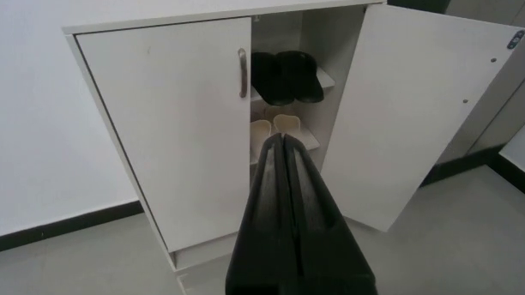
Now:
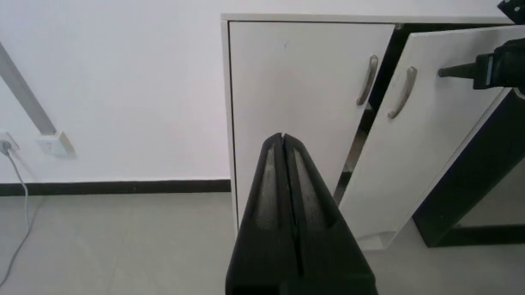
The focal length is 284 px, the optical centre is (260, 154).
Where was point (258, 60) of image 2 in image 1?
[122, 71]
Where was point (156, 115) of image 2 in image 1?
[49, 147]
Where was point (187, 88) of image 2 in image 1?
[77, 112]
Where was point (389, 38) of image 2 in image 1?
[250, 30]
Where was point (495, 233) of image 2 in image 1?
hidden
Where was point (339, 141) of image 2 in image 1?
[237, 137]
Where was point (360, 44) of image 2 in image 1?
[223, 40]
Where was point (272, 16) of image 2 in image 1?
[120, 24]
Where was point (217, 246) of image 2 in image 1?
[153, 269]
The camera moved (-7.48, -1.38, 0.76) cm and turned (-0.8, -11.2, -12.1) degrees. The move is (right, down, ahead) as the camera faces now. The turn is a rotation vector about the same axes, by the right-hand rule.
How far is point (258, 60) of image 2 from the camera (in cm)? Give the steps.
Same point in image 1: (122, 71)
Lens distortion: small
Without the rotation = (122, 71) rotated by (0.8, 11.2, 12.1) degrees = (204, 52)
Disparity in x = 204 - 258 = -54 px
Pixels from centre = 204 - 260 = -56 px
Depth = (focal length * move right - pixels from centre * move ahead) / disparity = (284 * (-7.48) - (-56) * 0.76) / (-54) = (-2124.32 - (-42.56)) / (-54) = -2081.76 / (-54) = 38.6 cm
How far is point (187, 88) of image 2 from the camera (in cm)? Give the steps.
Same point in image 1: (77, 112)
Lens distortion: small
Without the rotation = (77, 112) rotated by (0.8, 11.2, 12.1) degrees = (158, 83)
Disparity in x = 158 - 187 = -29 px
Pixels from centre = 158 - 260 = -102 px
Depth = (focal length * move right - pixels from centre * move ahead) / disparity = (284 * (-7.48) - (-102) * 0.76) / (-29) = (-2124.32 - (-77.52)) / (-29) = -2046.8 / (-29) = 70.6 cm
